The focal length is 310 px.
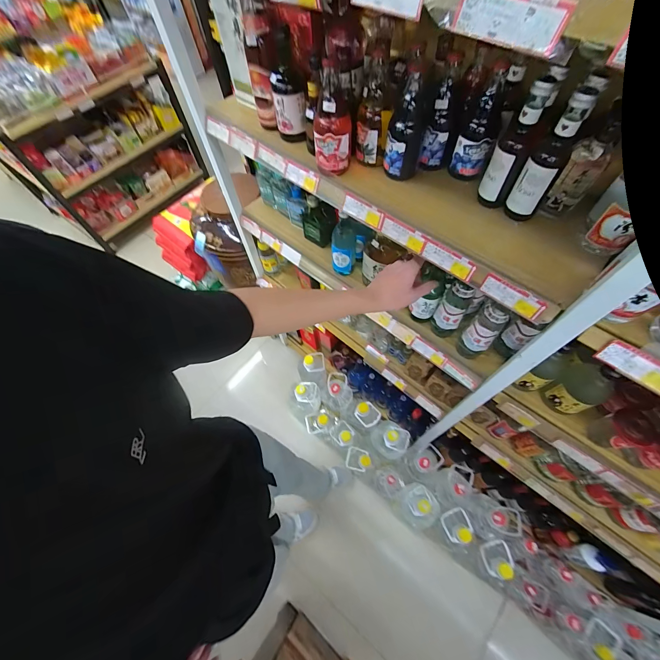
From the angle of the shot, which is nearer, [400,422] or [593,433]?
[593,433]

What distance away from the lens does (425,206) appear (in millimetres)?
577

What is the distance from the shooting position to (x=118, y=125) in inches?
76.74

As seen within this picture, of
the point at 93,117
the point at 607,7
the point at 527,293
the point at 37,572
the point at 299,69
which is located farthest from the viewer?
the point at 93,117

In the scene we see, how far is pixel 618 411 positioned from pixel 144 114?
2688 millimetres

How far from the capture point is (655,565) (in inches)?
29.96

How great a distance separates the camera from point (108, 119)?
2.020 m

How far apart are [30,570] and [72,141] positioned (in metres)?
2.320

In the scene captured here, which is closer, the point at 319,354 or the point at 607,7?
the point at 607,7

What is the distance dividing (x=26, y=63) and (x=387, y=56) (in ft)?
6.737

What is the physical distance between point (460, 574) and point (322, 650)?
1.962 ft

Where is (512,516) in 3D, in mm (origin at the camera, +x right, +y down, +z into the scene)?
(746, 764, 1262)

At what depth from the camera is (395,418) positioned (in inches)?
56.38

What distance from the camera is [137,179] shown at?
217.9cm

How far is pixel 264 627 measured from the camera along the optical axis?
0.974 m

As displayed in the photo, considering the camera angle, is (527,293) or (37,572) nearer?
(37,572)

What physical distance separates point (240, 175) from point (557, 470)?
4.925 feet

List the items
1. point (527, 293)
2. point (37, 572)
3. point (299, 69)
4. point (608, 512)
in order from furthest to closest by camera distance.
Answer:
point (608, 512)
point (299, 69)
point (527, 293)
point (37, 572)

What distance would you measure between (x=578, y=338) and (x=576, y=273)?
4.25 inches

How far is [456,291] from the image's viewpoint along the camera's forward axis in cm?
63.9

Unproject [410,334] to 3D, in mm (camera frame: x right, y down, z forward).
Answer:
(202, 11, 777)

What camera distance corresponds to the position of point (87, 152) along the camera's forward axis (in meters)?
1.855

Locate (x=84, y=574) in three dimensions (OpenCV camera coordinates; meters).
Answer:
(-0.269, 0.267, 0.338)
